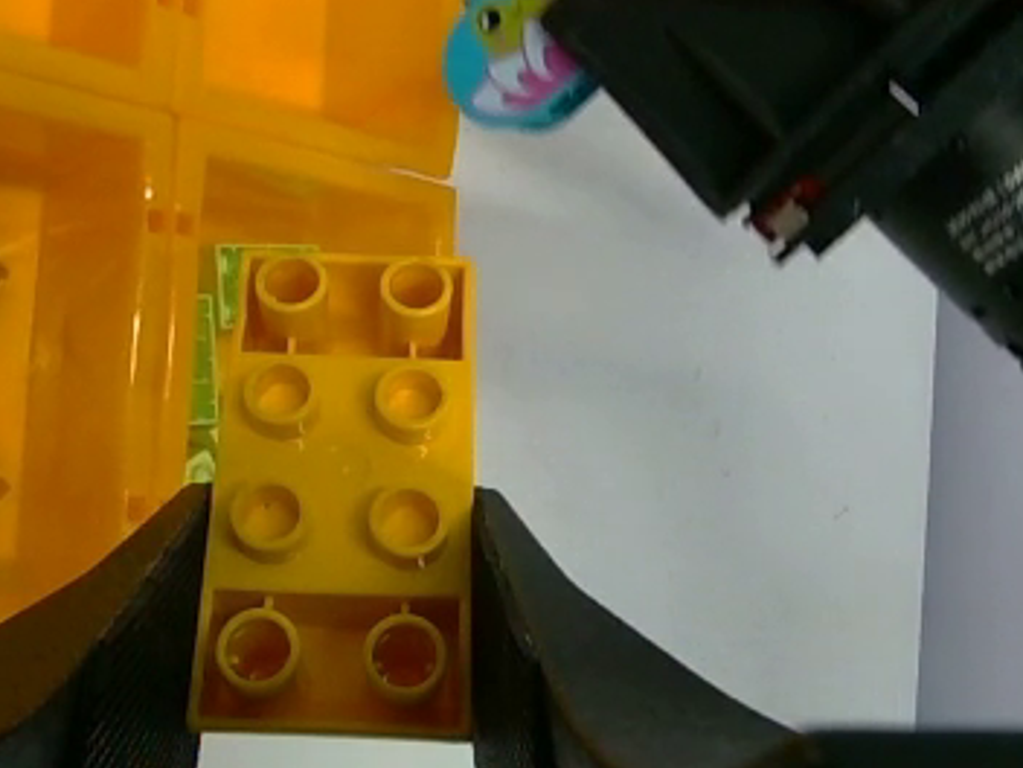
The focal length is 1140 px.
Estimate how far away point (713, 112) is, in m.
0.29
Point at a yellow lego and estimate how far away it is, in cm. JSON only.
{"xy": [341, 551], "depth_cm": 13.1}
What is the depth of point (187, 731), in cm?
12.2
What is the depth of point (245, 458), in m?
0.14
